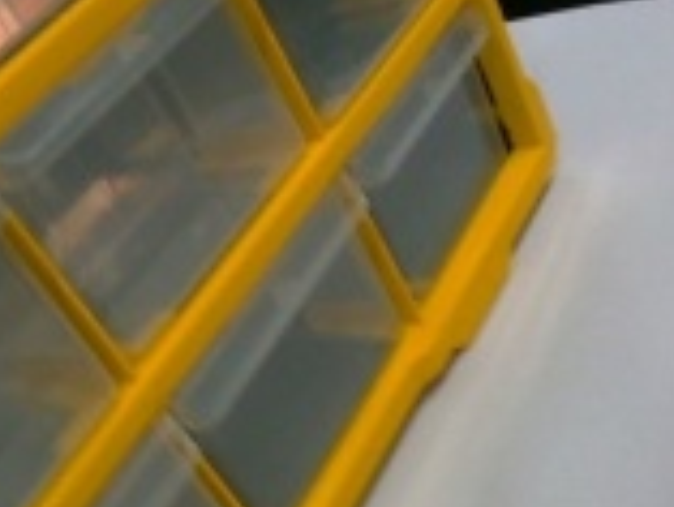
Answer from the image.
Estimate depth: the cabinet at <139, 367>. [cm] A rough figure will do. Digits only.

28

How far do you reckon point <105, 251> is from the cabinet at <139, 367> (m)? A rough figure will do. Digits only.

0.04

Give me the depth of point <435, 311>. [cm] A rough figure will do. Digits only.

40

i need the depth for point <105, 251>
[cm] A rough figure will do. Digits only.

28

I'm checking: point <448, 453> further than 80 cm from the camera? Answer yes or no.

No

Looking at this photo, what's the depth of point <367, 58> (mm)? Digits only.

376

